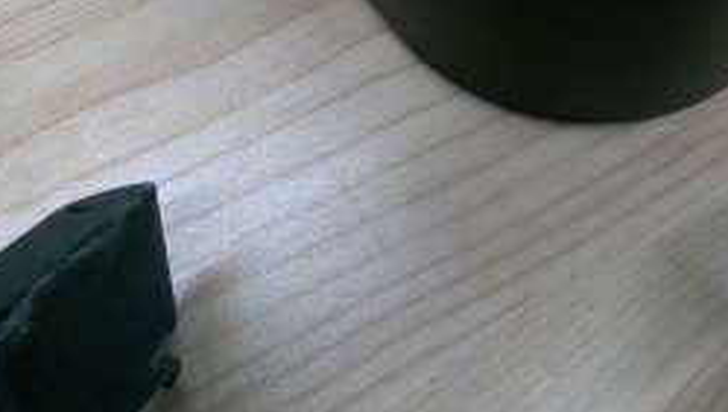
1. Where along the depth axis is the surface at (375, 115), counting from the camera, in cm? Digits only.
11.2
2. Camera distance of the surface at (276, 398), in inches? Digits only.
3.6
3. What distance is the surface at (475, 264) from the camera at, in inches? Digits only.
3.9
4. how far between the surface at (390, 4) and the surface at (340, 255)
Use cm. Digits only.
4.5
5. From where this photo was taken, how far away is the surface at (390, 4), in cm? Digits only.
11.2
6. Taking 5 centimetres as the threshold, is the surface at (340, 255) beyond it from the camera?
Yes
